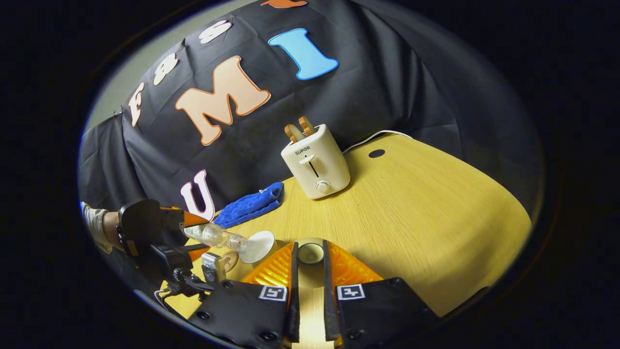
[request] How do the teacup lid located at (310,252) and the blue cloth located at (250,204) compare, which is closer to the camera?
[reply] teacup lid
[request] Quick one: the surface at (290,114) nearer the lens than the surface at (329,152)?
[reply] No.
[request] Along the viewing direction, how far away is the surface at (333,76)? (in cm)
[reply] 45.0
